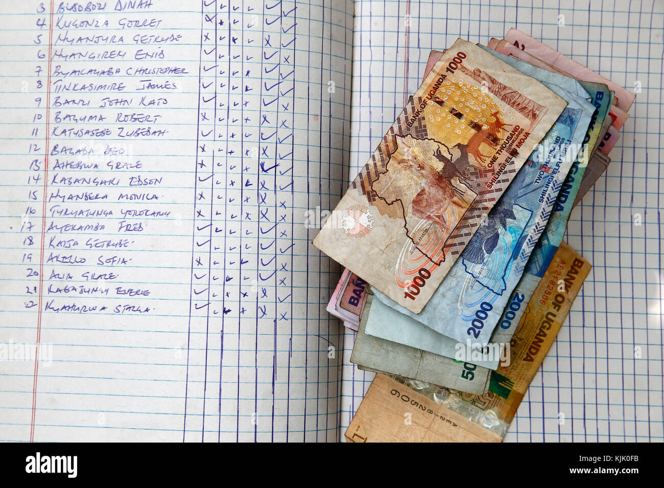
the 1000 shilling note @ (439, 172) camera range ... 27 cm
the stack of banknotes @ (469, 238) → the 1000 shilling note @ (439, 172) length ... 4 cm
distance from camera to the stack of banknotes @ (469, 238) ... 27 cm
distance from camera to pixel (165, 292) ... 30 cm
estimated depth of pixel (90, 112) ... 31 cm
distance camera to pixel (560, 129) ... 27 cm
